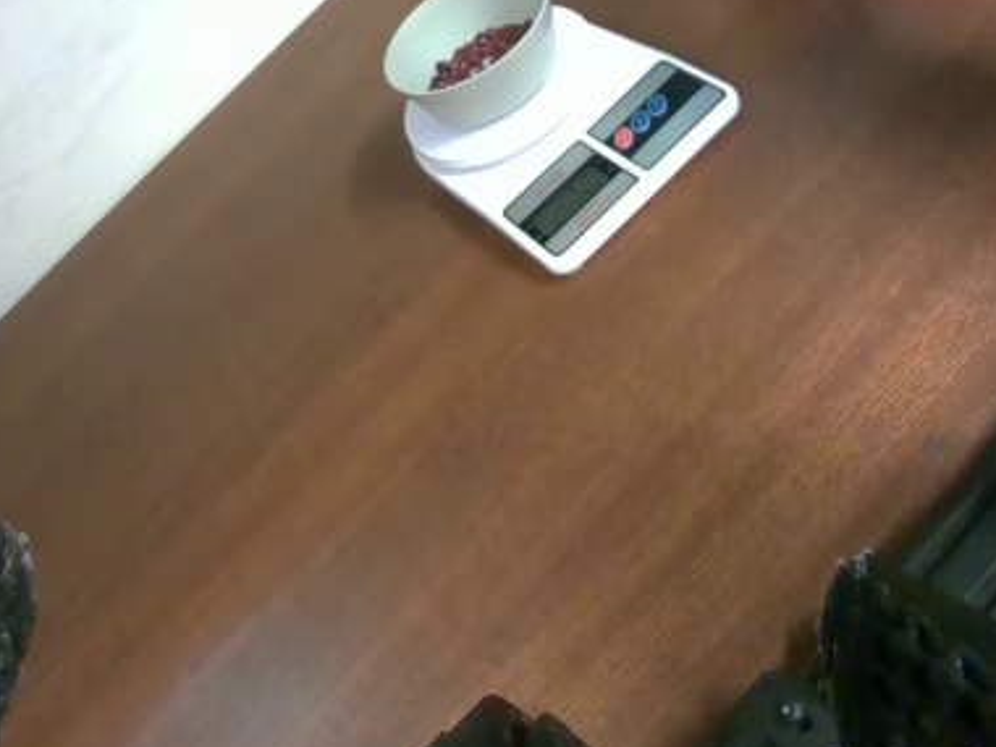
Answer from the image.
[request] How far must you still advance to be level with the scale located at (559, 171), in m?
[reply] About 0.434 meters.
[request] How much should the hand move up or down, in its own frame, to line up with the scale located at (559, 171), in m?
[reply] 0.093 meters down.
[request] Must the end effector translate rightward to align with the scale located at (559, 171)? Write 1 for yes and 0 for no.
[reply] 1
